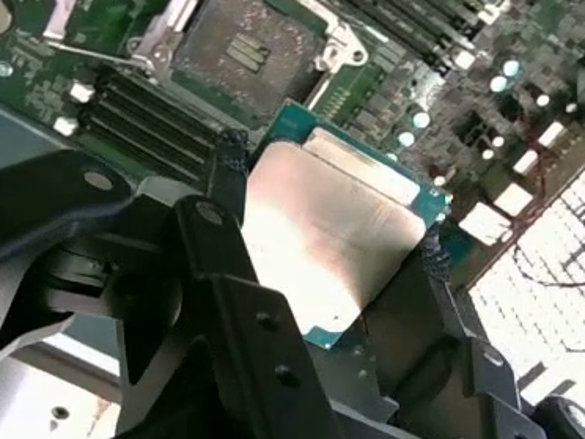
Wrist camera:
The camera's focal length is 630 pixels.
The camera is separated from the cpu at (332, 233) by 14.4 centimetres.
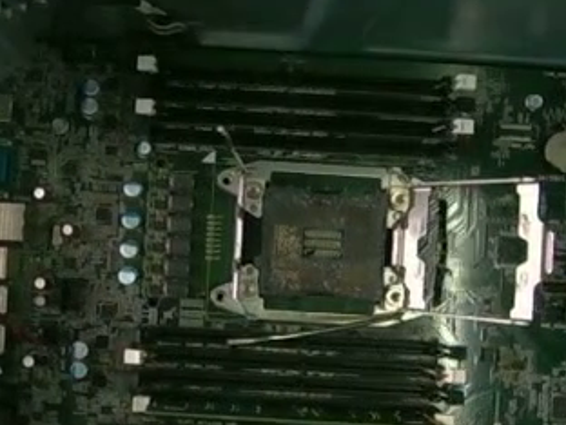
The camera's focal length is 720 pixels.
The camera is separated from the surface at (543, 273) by 30.5 centimetres.
